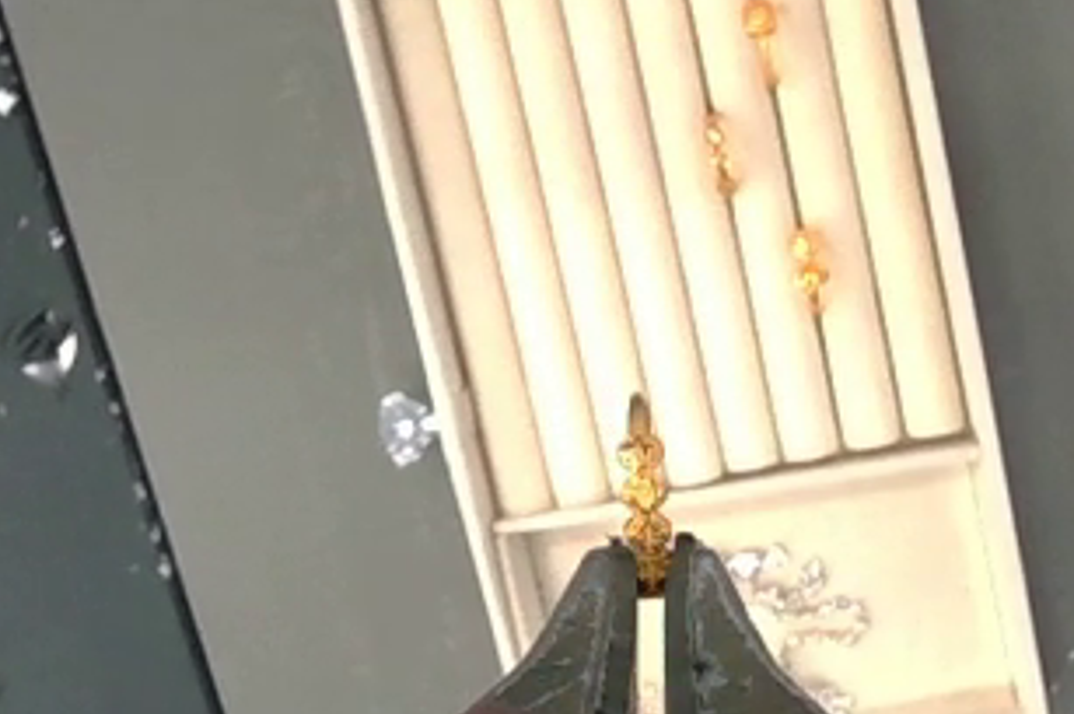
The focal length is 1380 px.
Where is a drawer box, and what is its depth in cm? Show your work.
Position in the image: (659, 131)
Opposite edges: (438, 417), (969, 293)
Span in pixels = √((969 - 438)² + (417 - 293)²) = 545 px
True span ≈ 13.4 cm
Depth = focal length × true span / span in pixels = 1380 × 13.4 / 545 = 33.9 cm
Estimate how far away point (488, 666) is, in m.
0.380
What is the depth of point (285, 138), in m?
0.358
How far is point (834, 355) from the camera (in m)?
0.346
